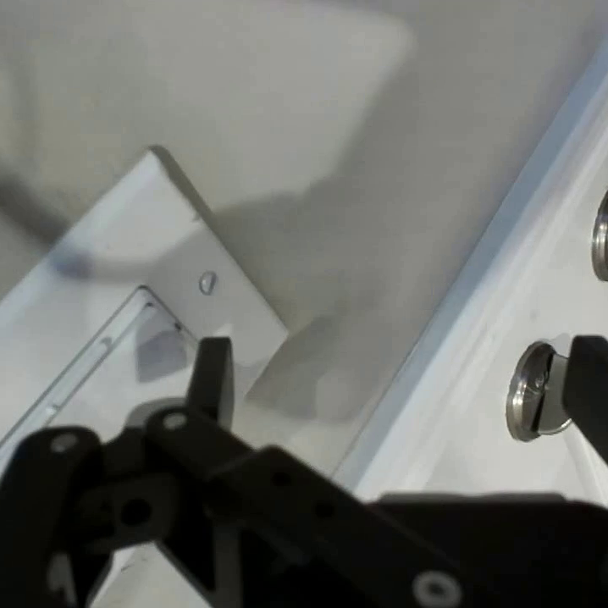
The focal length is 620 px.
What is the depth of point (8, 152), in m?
0.146
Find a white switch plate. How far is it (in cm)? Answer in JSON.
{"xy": [74, 352], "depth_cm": 15.9}
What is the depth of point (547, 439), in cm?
41.6
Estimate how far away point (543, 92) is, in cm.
32.2
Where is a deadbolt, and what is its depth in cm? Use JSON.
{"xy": [538, 416], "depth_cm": 37.4}
